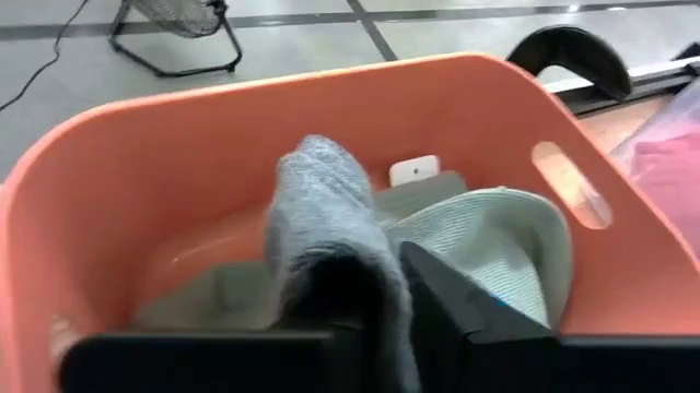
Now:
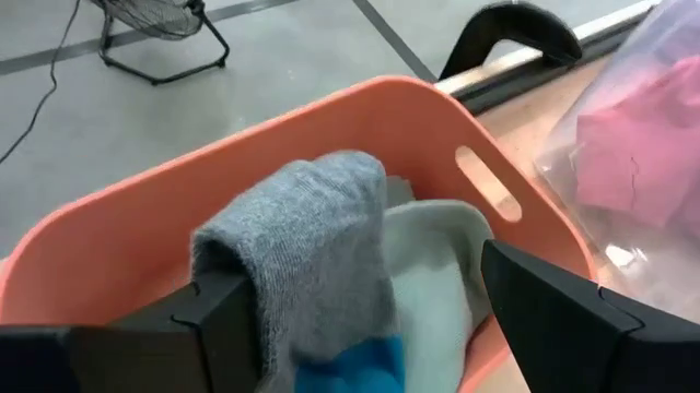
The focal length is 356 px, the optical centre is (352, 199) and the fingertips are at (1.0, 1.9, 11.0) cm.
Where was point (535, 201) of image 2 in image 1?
[631, 206]
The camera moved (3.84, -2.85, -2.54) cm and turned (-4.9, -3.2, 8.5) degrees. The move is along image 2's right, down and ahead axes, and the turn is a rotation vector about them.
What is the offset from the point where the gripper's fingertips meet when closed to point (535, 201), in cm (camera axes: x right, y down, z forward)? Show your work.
Match in image 1: (631, 206)
Lens distortion: small
With the camera's turn undone = (631, 206) rotated by (4.9, 3.2, -8.5) degrees = (662, 130)
Disparity in x = 662 - 535 = 127 px
Pixels from centre = 662 - 352 = 310 px
Depth = (focal length · move right - pixels from centre · move ahead) / disparity = (356 · 3.84 - 310 · (-2.54)) / 127 = (1367.04 - (-787.4)) / 127 = 2154.44 / 127 = 17.0 cm
Right of the camera = (x - centre x) · depth / focal length = (535 - 352) · 17.0 / 356 = 8.7 cm
Down from the camera = (y - centre y) · depth / focal length = (201 - 199) · 17.0 / 356 = 0.1 cm
Offset = (right, down, depth) - fingertips = (8.7, 0.1, 17.0) - (1.0, 1.9, 11.0) = (7.7, -1.8, 6.0) cm
Would the fingertips close on that exact spot? no
